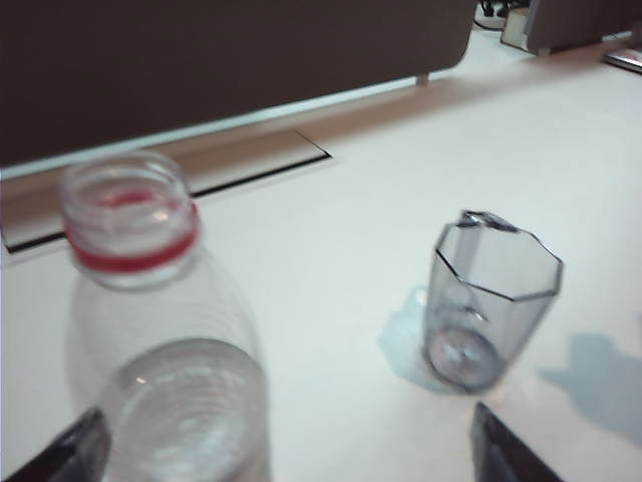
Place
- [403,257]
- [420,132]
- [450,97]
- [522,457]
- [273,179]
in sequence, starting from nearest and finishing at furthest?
1. [522,457]
2. [403,257]
3. [273,179]
4. [420,132]
5. [450,97]

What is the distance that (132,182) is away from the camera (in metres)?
0.114

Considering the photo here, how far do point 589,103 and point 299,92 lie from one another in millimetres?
541

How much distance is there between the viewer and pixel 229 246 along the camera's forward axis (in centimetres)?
45.2

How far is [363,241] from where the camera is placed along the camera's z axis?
47.2 cm

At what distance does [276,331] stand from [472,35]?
1.089 meters

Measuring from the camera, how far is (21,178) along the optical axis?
20.52 inches

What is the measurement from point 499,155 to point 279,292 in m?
0.412

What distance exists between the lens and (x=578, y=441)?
12.28 inches

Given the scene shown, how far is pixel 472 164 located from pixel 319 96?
0.265m

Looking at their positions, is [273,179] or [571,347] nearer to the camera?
[571,347]

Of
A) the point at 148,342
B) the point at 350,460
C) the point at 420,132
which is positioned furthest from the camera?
the point at 420,132

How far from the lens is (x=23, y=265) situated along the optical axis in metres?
0.413

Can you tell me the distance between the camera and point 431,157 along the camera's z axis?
631 mm

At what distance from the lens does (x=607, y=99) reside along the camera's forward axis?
2.816 feet

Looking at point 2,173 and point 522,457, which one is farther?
point 2,173

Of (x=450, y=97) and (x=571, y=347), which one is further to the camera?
(x=450, y=97)

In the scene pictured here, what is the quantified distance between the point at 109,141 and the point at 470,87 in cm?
63.9

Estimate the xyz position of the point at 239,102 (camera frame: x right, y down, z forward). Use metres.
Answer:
(-0.126, -0.195, 0.639)

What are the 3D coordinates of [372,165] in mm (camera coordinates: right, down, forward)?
(57, -102, 601)

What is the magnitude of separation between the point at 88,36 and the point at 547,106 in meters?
0.717

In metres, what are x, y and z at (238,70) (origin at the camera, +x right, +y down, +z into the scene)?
(-0.122, -0.228, 0.609)

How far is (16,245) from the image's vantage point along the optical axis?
1.421ft
